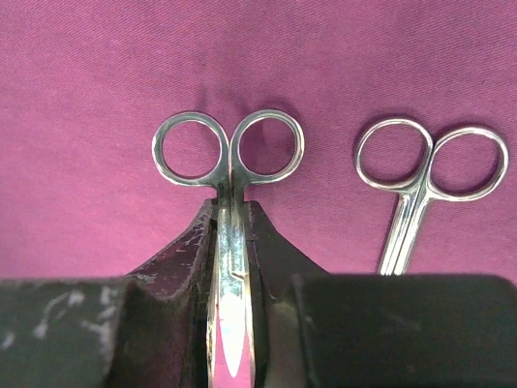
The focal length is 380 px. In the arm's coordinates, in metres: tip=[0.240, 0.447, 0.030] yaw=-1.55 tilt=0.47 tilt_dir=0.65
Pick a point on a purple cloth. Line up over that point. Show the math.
Purple cloth: at (80, 34)
Where the gripper would land: (235, 210)
Gap right in the picture ≈ -0.063 m
Gap up in the picture ≈ 0.062 m
Picture right, in the arm's axes = (cos(yaw), sin(yaw)) = (cos(-1.55), sin(-1.55)) = (0.021, -1.000)
Picture up, in the arm's axes = (-sin(yaw), cos(yaw)) = (1.000, 0.021)
Move = gap right × picture right + gap up × picture up = -0.063 × (0.021, -1.000) + 0.062 × (1.000, 0.021) = (0.061, 0.064) m
Target = tip + move = (0.240, 0.447) + (0.061, 0.064) = (0.301, 0.511) m
Length of the move = √(0.061² + 0.064²) = 0.088 m
Lined up already (within 0.02 m)? 0.088 ≥ 0.02, so no
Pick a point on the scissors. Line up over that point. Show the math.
Scissors: at (415, 190)
Where the gripper would land: (235, 210)
Gap right in the picture ≈ 0.064 m
Gap up in the picture ≈ 0.016 m
Picture right, in the arm's axes = (cos(yaw), sin(yaw)) = (cos(-1.55), sin(-1.55)) = (0.021, -1.000)
Picture up, in the arm's axes = (-sin(yaw), cos(yaw)) = (1.000, 0.021)
Move = gap right × picture right + gap up × picture up = 0.064 × (0.021, -1.000) + 0.016 × (1.000, 0.021) = (0.017, -0.064) m
Target = tip + move = (0.240, 0.447) + (0.017, -0.064) = (0.257, 0.383) m
Length of the move = √(0.017² + (-0.064)²) = 0.066 m
Lined up already (within 0.02 m)? 0.066 ≥ 0.02, so no
